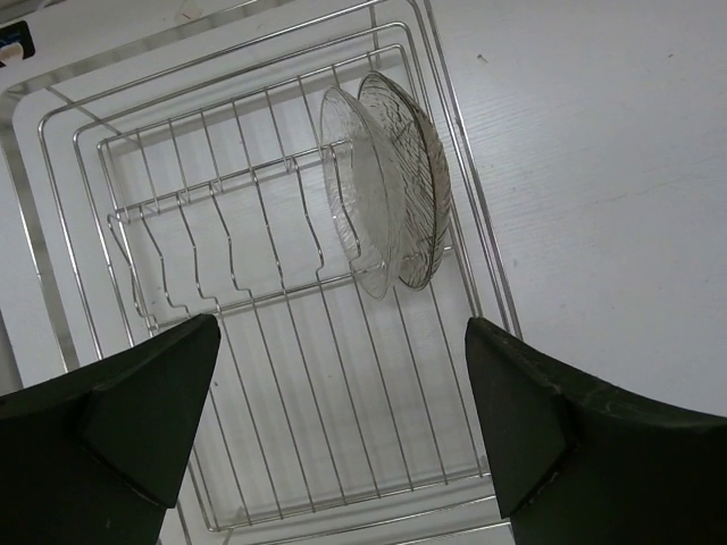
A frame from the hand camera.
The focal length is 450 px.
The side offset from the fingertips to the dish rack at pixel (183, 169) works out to 15.4 cm left.
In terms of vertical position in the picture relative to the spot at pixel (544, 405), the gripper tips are further up.
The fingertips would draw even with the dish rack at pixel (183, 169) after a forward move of 25.1 cm.
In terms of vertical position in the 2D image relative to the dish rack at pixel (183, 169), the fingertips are further down.
